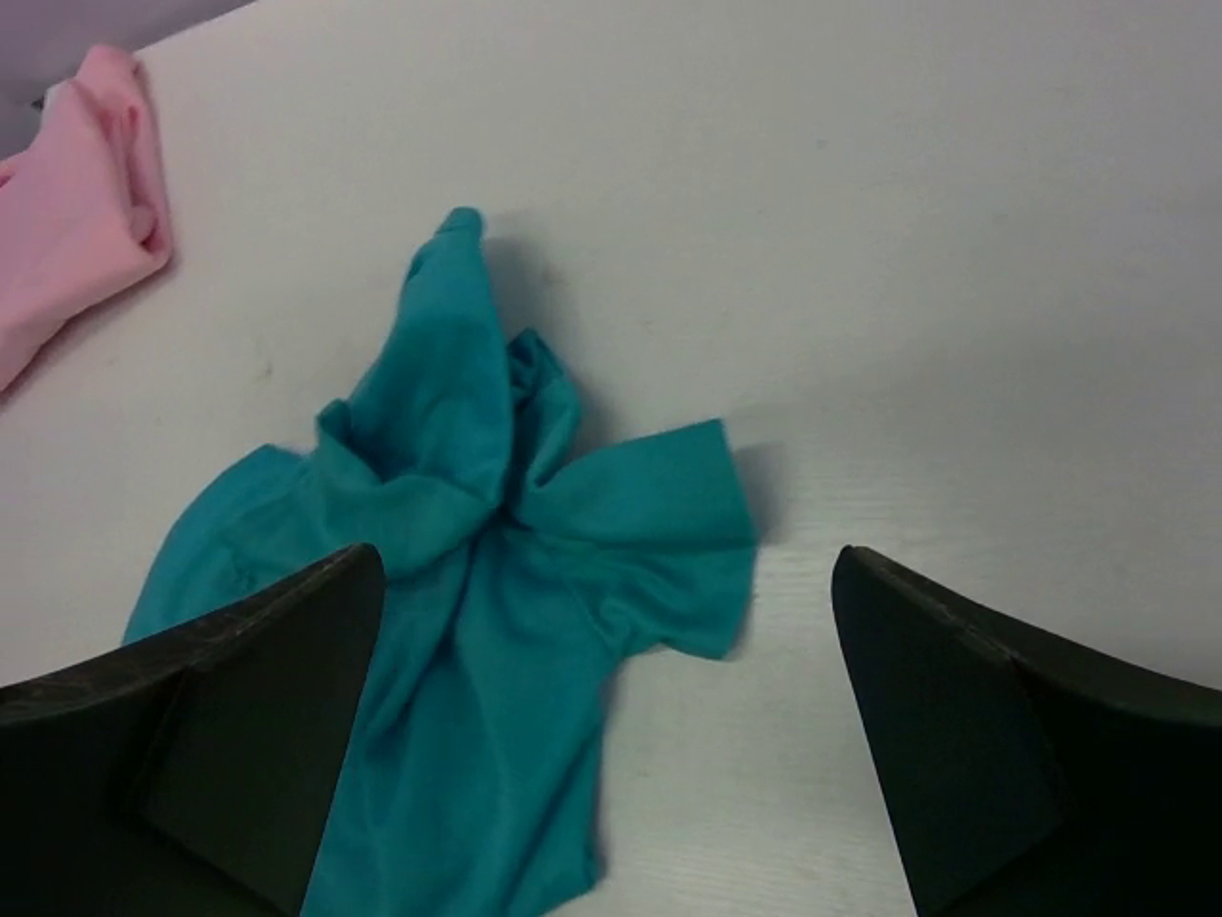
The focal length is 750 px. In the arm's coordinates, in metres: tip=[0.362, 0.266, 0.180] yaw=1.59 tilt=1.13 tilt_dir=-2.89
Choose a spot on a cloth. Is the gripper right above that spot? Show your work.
Cloth: at (541, 564)
Going straight down, the gripper lands at: (784, 587)
Offset right in the image ≈ -0.103 m
Offset up in the image ≈ 0.010 m
Image right, in the arm's axes = (cos(yaw), sin(yaw)) = (cos(1.59), sin(1.59)) = (-0.019, 1.000)
Image up, in the arm's axes = (-sin(yaw), cos(yaw)) = (-1.000, -0.019)
Move = offset right × image right + offset up × image up = -0.103 × (-0.019, 1.000) + 0.010 × (-1.000, -0.019) = (-0.008, -0.103) m
Target = tip + move = (0.362, 0.266) + (-0.008, -0.103) = (0.354, 0.163) m
Distance to move = √((-0.008)² + (-0.103)²) = 0.103 m
Lined up (within 0.02 m)? 0.103 ≥ 0.02, so no
